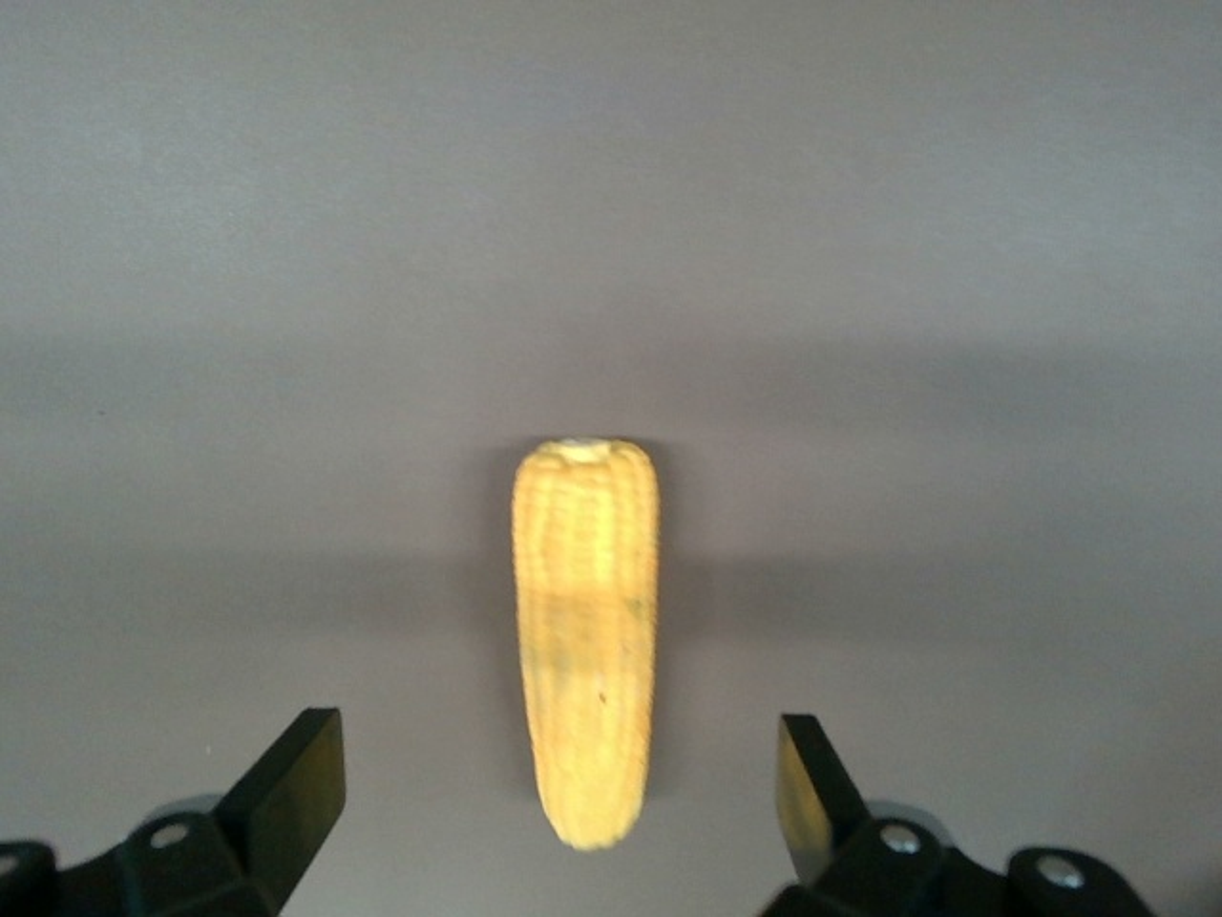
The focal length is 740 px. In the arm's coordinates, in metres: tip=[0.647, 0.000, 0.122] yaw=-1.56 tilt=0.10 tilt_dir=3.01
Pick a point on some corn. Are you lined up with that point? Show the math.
Corn: pixel (587, 640)
Going straight down, the gripper lands at: (583, 591)
Gap right in the picture ≈ 0.000 m
Gap up in the picture ≈ -0.018 m
Picture right, in the arm's axes = (cos(yaw), sin(yaw)) = (cos(-1.56), sin(-1.56)) = (0.011, -1.000)
Picture up, in the arm's axes = (-sin(yaw), cos(yaw)) = (1.000, 0.011)
Move = gap right * picture right + gap up * picture up = 0.000 * (0.011, -1.000) + (-0.018) * (1.000, 0.011) = (-0.018, 0.000) m
New position = tip + move = (0.647, 0.000) + (-0.018, 0.000) = (0.629, 0.000) m
Length of the move = sqrt((-0.018)^2 + 0.000^2) = 0.018 m
Lined up (within 0.02 m)? 0.018 < 0.02, so yes
